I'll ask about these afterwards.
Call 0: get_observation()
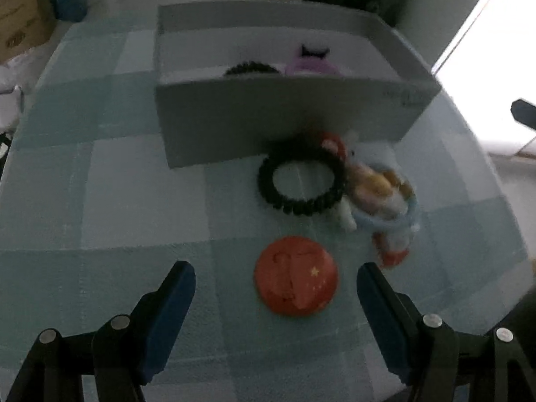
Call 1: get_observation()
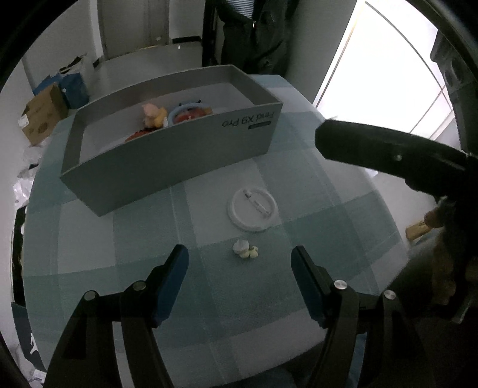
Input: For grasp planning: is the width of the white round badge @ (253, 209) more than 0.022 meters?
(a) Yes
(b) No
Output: a
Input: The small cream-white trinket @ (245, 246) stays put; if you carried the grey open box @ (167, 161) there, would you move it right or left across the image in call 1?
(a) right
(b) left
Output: a
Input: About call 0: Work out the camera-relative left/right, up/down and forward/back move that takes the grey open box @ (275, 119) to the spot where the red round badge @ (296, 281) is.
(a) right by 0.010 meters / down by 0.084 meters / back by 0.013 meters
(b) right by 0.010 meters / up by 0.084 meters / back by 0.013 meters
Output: a
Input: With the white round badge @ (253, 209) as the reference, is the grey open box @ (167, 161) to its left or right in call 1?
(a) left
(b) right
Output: a
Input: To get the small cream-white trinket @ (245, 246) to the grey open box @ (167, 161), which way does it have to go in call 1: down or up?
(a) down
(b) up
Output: b
